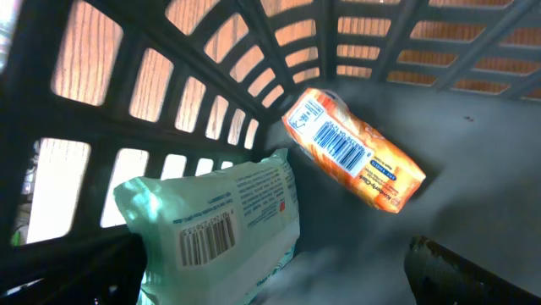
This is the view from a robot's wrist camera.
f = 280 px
Query: Not the length, the width: how wide is the barcode seen at (207, 240)?
Result: 1.4 cm
Query: Not the pixel distance, the real one: how far is the barcode seen at (207, 240) from the barcoded blue packet seen at (215, 220)?
Result: 0.8 cm
